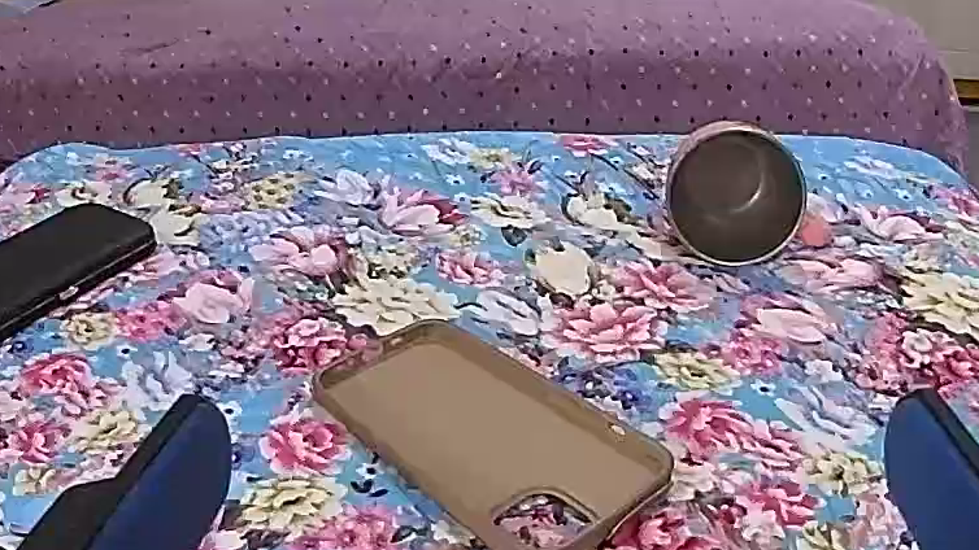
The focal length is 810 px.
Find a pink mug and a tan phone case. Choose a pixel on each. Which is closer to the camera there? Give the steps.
Pink mug: at (735, 193), depth ≈ 45.8 cm
Tan phone case: at (490, 442), depth ≈ 30.2 cm
Compare the depths: 30.2 < 45.8
Answer: tan phone case
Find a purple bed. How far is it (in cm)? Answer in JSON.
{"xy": [370, 38], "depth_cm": 114.9}
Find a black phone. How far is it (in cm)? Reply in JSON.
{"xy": [31, 278], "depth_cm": 37.9}
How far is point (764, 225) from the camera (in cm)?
45.2
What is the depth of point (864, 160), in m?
0.56
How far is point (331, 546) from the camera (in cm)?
24.8
